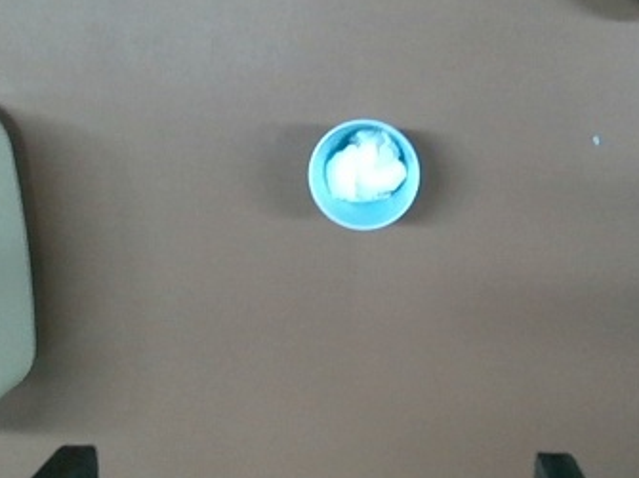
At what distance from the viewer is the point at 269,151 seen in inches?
23.74

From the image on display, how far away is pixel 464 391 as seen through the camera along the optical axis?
2.050 ft

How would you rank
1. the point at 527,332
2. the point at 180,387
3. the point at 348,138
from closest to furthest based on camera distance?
the point at 348,138, the point at 527,332, the point at 180,387

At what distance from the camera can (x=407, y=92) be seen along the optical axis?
22.85 inches

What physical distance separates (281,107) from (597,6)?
0.849ft

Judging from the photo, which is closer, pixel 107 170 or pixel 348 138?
pixel 348 138

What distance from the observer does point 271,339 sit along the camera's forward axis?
25.03 inches

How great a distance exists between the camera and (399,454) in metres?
0.64

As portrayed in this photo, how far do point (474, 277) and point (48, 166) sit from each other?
14.36 inches

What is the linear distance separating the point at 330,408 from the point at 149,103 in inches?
11.73

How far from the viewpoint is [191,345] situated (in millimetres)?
645

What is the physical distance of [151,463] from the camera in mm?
673

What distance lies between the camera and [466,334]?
615 mm

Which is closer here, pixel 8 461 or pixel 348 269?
pixel 348 269

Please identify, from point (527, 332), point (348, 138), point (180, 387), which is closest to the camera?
point (348, 138)

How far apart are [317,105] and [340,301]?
0.536ft

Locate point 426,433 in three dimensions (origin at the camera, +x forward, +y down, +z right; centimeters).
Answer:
(63.7, 16.7, 9.2)

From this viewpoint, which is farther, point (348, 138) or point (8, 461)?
point (8, 461)

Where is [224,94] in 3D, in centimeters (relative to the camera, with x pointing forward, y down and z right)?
(59.8, -11.7, -7.6)

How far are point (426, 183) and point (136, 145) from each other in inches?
9.43

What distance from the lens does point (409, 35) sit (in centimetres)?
57.1

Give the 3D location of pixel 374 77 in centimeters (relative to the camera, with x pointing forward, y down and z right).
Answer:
(58.1, -12.9, 4.4)

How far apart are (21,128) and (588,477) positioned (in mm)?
562
